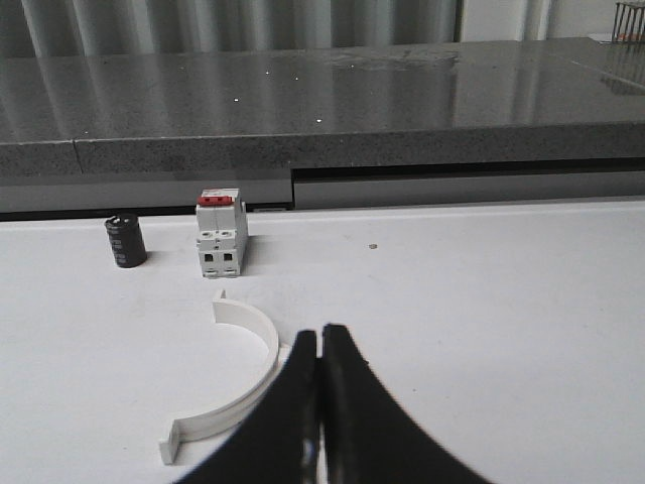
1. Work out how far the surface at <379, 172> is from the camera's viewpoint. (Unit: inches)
Around 22.7 in
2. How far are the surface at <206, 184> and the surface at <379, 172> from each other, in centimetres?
Around 19.9 cm
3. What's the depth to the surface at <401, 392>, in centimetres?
Around 33.7 cm
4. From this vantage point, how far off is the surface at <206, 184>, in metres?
Around 0.566 m
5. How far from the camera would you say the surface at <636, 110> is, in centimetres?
Around 56.2 cm
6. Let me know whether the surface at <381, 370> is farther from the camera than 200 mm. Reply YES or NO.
YES
